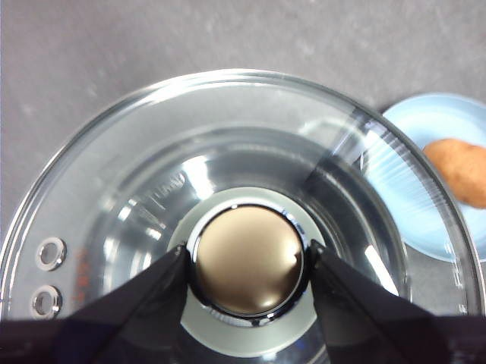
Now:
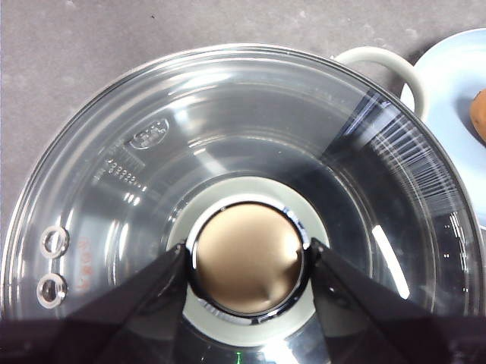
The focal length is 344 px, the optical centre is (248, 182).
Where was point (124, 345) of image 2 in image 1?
on the gripper
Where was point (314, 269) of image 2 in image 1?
on the gripper
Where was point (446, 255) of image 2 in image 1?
hidden
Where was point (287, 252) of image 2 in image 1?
moved
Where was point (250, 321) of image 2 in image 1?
moved
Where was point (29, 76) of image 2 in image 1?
hidden
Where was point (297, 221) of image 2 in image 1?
moved
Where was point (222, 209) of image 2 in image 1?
moved
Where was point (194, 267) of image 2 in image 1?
moved
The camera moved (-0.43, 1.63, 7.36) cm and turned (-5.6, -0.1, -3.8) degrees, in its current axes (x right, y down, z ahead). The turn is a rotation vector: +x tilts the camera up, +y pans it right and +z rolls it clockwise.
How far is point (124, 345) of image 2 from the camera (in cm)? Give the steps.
In image 1: it moves with the camera, so can't triangulate
Depth by eye ≈ 7.9 cm
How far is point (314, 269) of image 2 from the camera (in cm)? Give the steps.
In image 1: it moves with the camera, so can't triangulate
Depth by eye ≈ 11.8 cm
